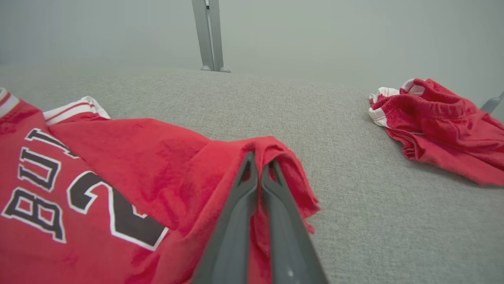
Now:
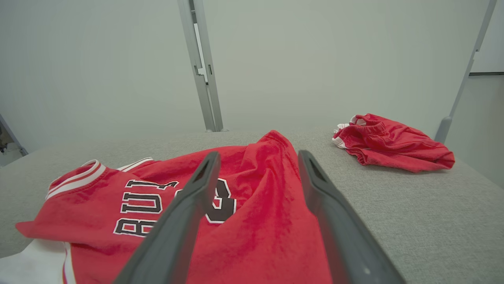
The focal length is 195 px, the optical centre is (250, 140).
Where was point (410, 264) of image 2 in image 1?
out of view
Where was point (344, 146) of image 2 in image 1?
[385, 123]
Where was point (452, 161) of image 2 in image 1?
out of view
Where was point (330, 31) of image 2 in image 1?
out of view
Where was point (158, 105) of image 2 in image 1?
[144, 25]
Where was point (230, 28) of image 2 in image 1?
out of view
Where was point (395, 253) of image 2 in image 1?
out of view
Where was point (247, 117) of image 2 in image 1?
[254, 57]
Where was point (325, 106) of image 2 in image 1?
[355, 57]
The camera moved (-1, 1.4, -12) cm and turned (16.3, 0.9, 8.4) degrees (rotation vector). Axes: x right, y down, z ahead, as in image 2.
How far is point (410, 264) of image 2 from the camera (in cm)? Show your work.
Same point in image 1: out of view, so can't triangulate
Estimated depth ≈ 18.8 cm
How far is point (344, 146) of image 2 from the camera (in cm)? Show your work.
Same point in image 1: (385, 123)
Lens distortion: small
Corrected for the turn = (385, 123) rotated by (-16.3, -0.9, -8.4) degrees = (381, 159)
Shift in x = 381 − 344 = 37 px
Pixels from centre = 381 − 250 = 131 px
Depth = (focal length × move right − pixels from centre × move ahead) / shift = (195 × (-1) − 131 × (-12)) / 37 = (-195 − (-1572)) / 37 = 1377 / 37 = 37.2 cm
